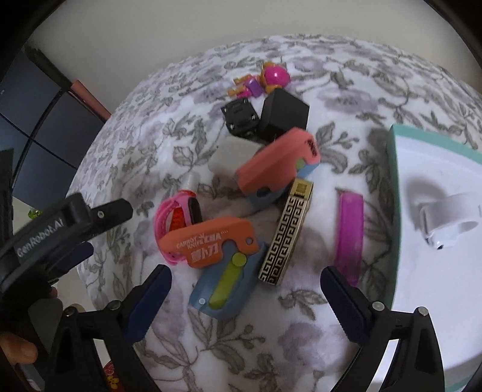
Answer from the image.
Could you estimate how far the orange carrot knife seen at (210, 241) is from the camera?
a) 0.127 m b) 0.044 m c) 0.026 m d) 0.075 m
a
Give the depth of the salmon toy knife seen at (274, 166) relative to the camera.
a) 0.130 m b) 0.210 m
a
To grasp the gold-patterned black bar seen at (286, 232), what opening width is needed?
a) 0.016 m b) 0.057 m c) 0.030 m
a
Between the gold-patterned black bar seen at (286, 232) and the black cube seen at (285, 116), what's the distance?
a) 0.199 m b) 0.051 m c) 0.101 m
c
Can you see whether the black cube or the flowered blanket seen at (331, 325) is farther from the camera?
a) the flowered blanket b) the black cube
b
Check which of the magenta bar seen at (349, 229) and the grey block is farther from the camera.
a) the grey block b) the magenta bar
a
